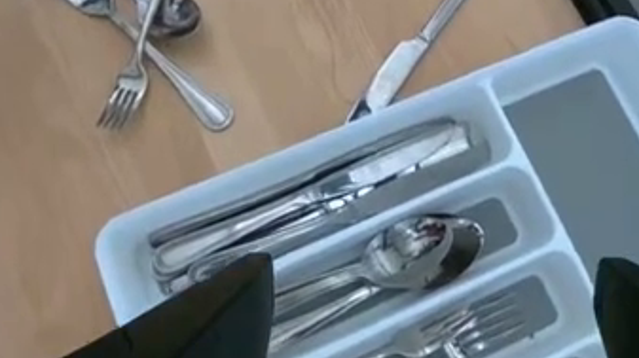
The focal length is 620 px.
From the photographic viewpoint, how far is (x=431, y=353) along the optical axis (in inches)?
15.39

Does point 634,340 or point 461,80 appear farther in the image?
point 461,80

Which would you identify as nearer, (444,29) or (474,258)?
(474,258)

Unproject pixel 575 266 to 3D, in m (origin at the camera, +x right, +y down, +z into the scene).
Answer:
(0.158, 0.054, 0.365)

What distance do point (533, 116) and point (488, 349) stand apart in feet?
0.54

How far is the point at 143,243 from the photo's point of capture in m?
0.38

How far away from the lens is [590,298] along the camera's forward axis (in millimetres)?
363

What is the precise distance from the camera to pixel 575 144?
417 millimetres

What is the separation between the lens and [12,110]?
0.44 m

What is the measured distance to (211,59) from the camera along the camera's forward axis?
1.476 ft

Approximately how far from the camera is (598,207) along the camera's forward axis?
40.8 cm

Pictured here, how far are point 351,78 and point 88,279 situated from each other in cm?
22.3

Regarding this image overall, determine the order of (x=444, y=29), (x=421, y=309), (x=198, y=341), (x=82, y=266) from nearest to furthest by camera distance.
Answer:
1. (x=198, y=341)
2. (x=421, y=309)
3. (x=82, y=266)
4. (x=444, y=29)

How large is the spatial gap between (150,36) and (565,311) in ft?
1.12

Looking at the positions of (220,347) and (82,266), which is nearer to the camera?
(220,347)

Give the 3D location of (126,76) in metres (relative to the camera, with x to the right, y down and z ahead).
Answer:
(-0.133, -0.071, 0.442)

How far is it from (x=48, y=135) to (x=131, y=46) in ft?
0.28

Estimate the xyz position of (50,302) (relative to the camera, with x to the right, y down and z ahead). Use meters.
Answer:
(-0.169, 0.078, 0.407)

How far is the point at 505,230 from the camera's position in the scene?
1.280 feet

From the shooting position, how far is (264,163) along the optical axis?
1.248 ft

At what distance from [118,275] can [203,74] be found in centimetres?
15.7

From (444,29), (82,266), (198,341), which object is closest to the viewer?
(198,341)

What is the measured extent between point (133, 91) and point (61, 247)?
0.11 m
